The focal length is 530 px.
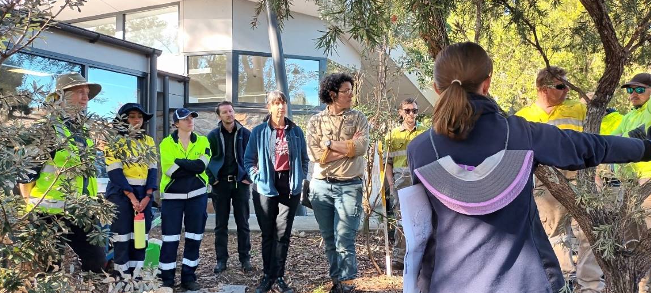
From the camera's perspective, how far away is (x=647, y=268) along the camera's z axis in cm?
272

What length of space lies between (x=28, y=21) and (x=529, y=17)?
119 inches

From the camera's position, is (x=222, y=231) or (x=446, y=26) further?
(x=222, y=231)

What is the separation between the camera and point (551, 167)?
2652 millimetres

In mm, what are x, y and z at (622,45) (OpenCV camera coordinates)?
(1827, -623, 3275)

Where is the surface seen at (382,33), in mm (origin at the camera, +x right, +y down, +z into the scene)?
(294, -584, 2751)

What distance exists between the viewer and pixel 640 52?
3474 millimetres

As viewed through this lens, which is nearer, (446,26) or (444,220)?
(444,220)

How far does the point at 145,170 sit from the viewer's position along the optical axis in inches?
218

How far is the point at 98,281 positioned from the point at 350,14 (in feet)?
6.30

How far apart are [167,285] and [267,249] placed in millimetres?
1153

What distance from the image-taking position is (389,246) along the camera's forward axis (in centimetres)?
713

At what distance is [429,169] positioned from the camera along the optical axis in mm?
2009

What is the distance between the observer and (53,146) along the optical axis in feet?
7.78

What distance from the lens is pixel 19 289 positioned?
2.36m

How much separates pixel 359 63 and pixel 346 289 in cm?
991

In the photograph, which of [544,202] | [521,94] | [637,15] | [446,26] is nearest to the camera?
[446,26]

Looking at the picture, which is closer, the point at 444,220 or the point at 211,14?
the point at 444,220

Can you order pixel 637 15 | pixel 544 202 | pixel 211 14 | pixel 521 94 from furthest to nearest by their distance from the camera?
pixel 521 94, pixel 211 14, pixel 544 202, pixel 637 15

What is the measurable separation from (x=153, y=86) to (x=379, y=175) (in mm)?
6048

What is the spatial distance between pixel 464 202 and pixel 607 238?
1095mm

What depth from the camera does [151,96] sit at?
35.3 ft

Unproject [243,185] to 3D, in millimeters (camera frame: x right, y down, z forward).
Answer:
(-1027, 494, 6682)
